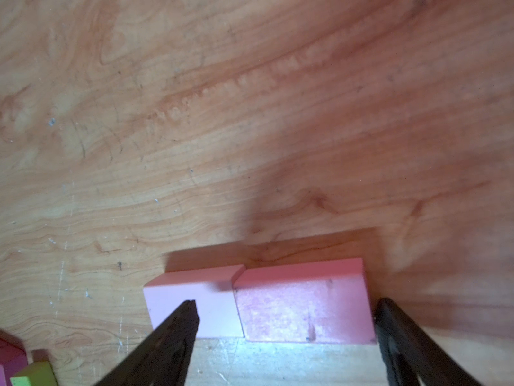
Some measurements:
sideways alignment to the light pink block located at <305, 302> (millimetres; use signs: + is right): 7
the light pink block located at <305, 302> depth value (millimetres): 90
